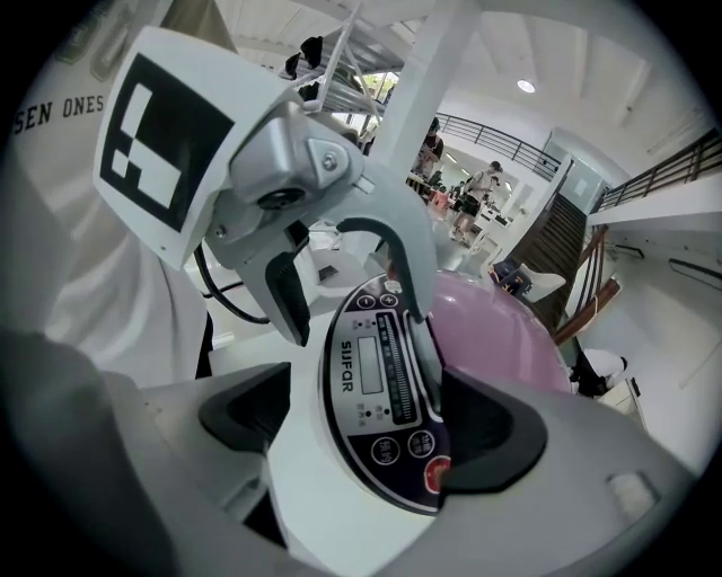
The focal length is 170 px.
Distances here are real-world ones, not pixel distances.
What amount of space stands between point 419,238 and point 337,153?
67 millimetres

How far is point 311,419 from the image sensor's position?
213 mm

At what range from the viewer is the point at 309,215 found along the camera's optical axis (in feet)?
0.317

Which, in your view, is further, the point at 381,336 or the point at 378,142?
the point at 378,142

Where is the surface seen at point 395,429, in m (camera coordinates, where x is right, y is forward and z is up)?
(0.017, 0.078, -0.083)

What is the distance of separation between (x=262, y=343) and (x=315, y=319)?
0.118 meters

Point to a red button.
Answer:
[439, 472]

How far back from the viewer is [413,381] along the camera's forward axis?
9.8 centimetres

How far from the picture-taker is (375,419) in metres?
0.082

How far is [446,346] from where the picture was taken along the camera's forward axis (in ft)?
0.378

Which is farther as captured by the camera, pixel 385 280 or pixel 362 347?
pixel 385 280

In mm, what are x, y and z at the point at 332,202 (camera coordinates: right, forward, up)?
(-19, 91, 47)

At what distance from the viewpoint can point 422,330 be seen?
12.6cm

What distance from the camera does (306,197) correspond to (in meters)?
0.076

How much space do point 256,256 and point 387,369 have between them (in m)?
0.118

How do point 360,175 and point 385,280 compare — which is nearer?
point 360,175

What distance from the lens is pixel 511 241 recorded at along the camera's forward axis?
1.978 m

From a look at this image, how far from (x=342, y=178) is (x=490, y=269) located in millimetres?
1357
